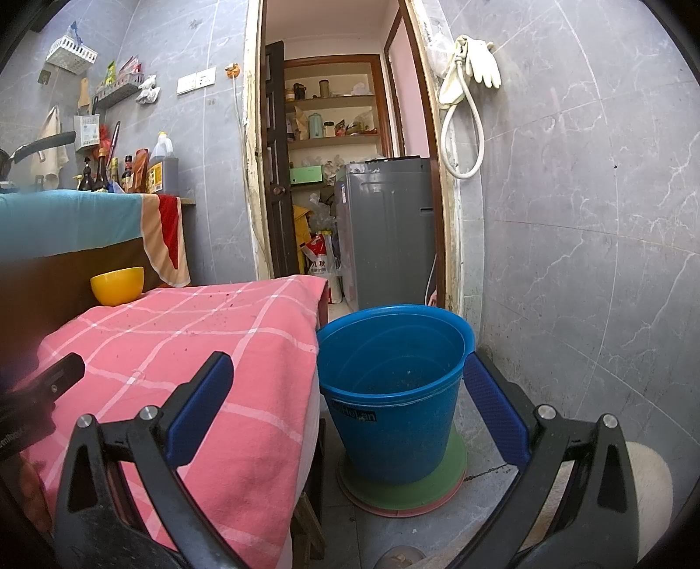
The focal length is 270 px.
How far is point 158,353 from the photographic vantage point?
0.222 meters

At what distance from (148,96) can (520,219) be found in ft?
4.609

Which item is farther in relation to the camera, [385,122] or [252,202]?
[385,122]

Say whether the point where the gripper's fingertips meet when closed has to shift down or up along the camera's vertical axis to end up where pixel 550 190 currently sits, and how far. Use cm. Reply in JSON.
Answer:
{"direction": "up", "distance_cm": 26.1}

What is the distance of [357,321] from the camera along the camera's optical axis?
1.640 ft

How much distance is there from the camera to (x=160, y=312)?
0.371m

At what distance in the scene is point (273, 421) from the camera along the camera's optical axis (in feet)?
0.579

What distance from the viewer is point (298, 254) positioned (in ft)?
5.894

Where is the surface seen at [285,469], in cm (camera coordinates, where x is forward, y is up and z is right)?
(15.4, -13.8, -4.3)

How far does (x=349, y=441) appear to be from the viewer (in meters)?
0.358

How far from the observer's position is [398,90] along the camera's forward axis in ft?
5.315

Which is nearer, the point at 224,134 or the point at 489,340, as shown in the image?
the point at 224,134

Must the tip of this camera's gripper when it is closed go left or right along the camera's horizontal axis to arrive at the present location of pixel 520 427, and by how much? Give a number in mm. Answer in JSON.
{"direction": "right", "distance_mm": 50}

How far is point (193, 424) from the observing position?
0.212 ft

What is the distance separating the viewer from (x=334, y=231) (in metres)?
1.842

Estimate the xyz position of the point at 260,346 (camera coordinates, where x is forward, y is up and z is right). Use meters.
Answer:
(0.239, -0.065, -0.080)

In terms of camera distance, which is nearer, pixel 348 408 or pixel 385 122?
pixel 348 408

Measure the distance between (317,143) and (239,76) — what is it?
1.311m

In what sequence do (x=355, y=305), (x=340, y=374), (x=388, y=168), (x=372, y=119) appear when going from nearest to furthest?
(x=340, y=374) < (x=388, y=168) < (x=355, y=305) < (x=372, y=119)

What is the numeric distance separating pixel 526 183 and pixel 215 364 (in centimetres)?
82.2

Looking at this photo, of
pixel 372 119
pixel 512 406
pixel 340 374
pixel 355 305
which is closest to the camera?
pixel 512 406

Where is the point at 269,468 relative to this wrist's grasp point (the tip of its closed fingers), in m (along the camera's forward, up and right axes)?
(0.015, -0.094, -0.053)

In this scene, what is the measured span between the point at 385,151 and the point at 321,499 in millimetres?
2139

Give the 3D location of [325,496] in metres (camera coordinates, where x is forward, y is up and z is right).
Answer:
(0.459, -0.496, -0.045)

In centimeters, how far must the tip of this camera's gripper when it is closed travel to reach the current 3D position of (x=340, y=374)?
38.0

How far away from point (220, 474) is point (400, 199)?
1.268 m

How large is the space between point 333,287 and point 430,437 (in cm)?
152.0
